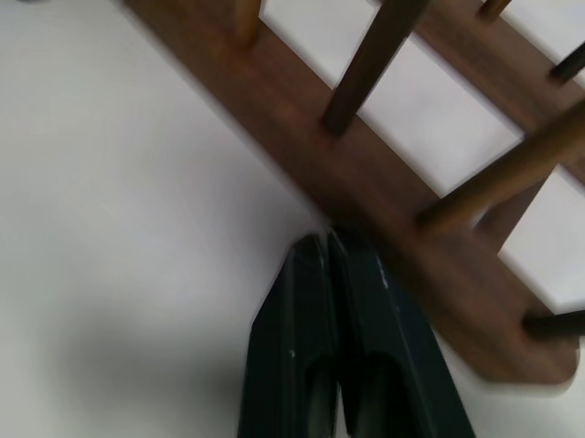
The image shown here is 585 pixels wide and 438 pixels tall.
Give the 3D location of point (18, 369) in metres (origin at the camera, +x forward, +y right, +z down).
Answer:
(0.075, -0.057, 0.032)

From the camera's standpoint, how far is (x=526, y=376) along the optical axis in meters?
0.09

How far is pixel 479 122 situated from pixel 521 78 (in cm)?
3.3

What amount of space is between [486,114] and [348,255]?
0.12 m

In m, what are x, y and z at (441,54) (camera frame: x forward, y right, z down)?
(0.158, 0.068, -0.073)

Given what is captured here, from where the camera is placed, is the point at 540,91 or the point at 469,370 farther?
the point at 540,91

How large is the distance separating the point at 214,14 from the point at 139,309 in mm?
91

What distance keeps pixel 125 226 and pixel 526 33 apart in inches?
7.82

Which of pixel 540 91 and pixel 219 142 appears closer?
pixel 219 142

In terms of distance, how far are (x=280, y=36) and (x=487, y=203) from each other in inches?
3.32

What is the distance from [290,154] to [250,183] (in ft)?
0.05

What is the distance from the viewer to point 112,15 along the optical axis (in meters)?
0.12

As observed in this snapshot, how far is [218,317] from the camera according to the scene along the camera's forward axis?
0.09 metres

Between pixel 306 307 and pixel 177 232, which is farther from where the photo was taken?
pixel 177 232

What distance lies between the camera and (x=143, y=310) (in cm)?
8.5

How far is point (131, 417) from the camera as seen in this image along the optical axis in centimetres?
7.6

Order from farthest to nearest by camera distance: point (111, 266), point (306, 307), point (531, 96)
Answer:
1. point (531, 96)
2. point (111, 266)
3. point (306, 307)

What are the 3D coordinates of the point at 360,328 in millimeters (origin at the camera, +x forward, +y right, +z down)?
(60, 12, 18)

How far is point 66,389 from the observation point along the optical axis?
0.248 feet

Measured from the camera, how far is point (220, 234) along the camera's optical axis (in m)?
0.10

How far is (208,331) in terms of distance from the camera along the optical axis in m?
0.09

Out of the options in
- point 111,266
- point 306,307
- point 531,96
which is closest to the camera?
point 306,307

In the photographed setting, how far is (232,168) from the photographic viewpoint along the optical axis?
0.344ft
